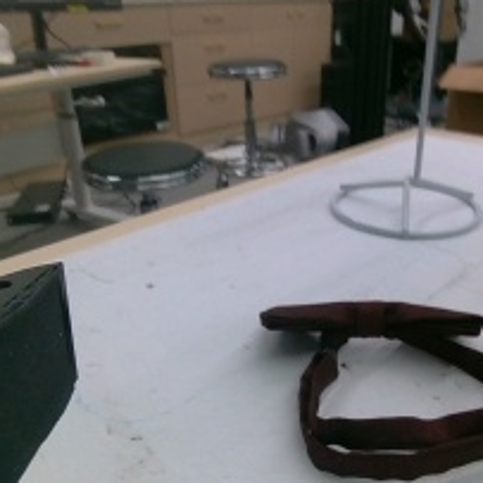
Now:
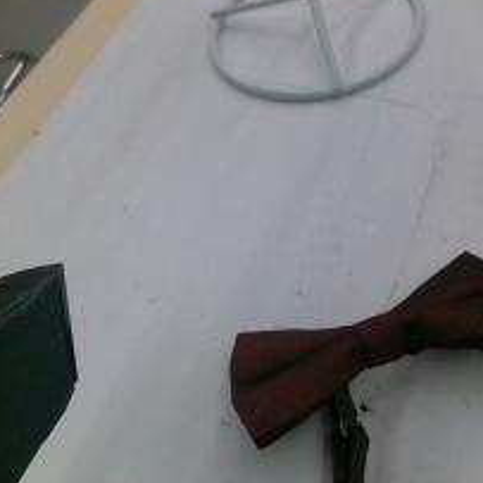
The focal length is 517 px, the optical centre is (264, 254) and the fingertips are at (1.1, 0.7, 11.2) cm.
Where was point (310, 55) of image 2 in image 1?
[394, 218]
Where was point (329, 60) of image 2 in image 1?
[404, 218]
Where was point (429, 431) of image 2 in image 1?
[383, 389]
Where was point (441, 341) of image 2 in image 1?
[405, 319]
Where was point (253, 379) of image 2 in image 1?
[274, 326]
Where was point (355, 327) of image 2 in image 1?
[355, 304]
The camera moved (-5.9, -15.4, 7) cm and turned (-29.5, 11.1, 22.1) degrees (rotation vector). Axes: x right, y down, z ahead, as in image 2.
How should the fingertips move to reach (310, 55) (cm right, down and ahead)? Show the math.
Same point in image 1: (394, 218)
Lens distortion: small
Corrected for the turn = (394, 218) rotated by (29.5, -11.1, -22.1) degrees = (222, -115)
Disparity in y = -115 - 55 = -170 px
Pixels from centre = -115 - 254 = -369 px
Depth = (focal length * move down - pixels from centre * move ahead) / disparity = (517 * (-15.4) - (-369) * 7) / (-170) = (-7961.8 - (-2583)) / (-170) = -5378.8 / (-170) = 31.6 cm
Right of the camera = (x - centre x) * depth / focal length = (310 - 264) * 31.6 / 517 = 2.8 cm
Down from the camera = (y - centre y) * depth / focal length = (55 - 254) * 31.6 / 517 = -12.2 cm
From the fingertips = (right, down, depth) - fingertips = (2.8, -12.2, 31.6) - (1.1, 0.7, 11.2) = (1.7, -12.9, 20.4) cm
If I closed now, would that point be between the fingertips? no
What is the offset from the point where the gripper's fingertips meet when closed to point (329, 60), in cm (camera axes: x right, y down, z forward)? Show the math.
Same point in image 1: (404, 218)
Lens distortion: small
Corrected for the turn = (404, 218) rotated by (29.5, -11.1, -22.1) degrees = (233, -119)
Disparity in y = -119 - 60 = -179 px
Pixels from centre = -119 - 254 = -373 px
Depth = (focal length * move down - pixels from centre * move ahead) / disparity = (517 * (-15.4) - (-373) * 7) / (-179) = (-7961.8 - (-2611)) / (-179) = -5350.8 / (-179) = 29.9 cm
Right of the camera = (x - centre x) * depth / focal length = (329 - 264) * 29.9 / 517 = 3.8 cm
Down from the camera = (y - centre y) * depth / focal length = (60 - 254) * 29.9 / 517 = -11.2 cm
From the fingertips = (right, down, depth) - fingertips = (3.8, -11.2, 29.9) - (1.1, 0.7, 11.2) = (2.7, -11.9, 18.7) cm
If I closed now, would that point be between the fingertips? no
